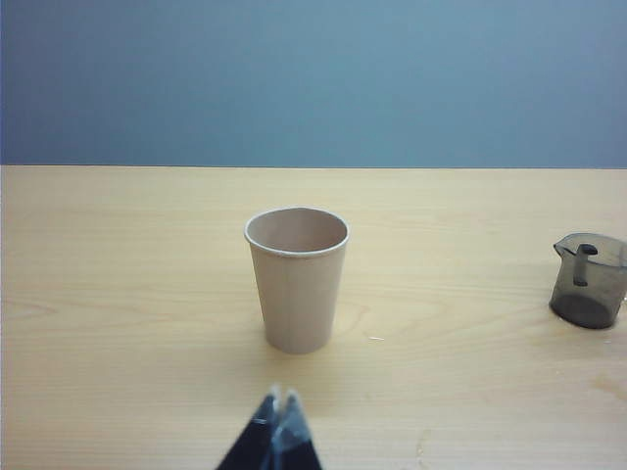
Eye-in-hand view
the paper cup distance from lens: 29.6 cm
